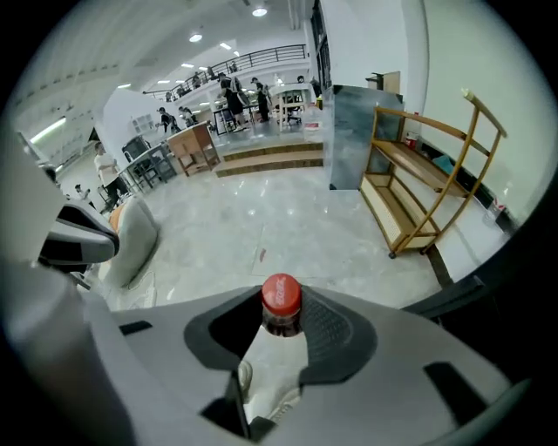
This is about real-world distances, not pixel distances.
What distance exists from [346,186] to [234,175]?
1405 millimetres

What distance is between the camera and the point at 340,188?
3.752ft

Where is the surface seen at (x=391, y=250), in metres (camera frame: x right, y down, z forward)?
(0.640, 0.159, 0.636)

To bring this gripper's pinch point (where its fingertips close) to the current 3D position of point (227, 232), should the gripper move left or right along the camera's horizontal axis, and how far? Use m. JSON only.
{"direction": "left", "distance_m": 0.417}

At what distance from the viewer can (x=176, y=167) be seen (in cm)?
249.8

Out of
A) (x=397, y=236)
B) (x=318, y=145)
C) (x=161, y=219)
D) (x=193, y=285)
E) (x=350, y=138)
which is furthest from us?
(x=318, y=145)

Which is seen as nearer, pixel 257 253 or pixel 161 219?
pixel 257 253

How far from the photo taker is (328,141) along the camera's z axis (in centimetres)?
104.8

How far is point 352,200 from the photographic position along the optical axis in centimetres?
102.9

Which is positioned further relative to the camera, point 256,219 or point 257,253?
point 256,219

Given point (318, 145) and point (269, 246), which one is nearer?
point (269, 246)

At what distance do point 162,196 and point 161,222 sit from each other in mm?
927

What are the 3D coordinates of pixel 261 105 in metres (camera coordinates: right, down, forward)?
(-0.721, -4.154, 3.724)

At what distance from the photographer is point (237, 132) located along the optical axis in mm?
3165

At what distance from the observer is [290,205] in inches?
42.69

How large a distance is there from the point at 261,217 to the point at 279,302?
0.95m

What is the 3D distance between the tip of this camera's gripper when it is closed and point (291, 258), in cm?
66.7

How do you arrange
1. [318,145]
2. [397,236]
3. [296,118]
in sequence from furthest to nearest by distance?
[296,118]
[318,145]
[397,236]

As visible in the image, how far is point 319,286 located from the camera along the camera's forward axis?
24.48 inches

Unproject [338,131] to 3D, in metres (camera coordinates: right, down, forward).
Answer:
(0.405, -0.658, 0.797)

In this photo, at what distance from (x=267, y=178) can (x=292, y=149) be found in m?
0.68

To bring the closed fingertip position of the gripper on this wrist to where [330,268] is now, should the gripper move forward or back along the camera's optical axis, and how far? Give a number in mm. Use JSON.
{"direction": "forward", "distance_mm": 569}

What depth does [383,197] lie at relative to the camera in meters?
0.73

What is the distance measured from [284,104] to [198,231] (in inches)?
92.50

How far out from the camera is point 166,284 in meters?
0.70

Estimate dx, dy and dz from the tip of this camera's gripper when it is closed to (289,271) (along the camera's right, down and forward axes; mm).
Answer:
(43, 211, 594)

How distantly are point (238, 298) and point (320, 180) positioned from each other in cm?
138.2
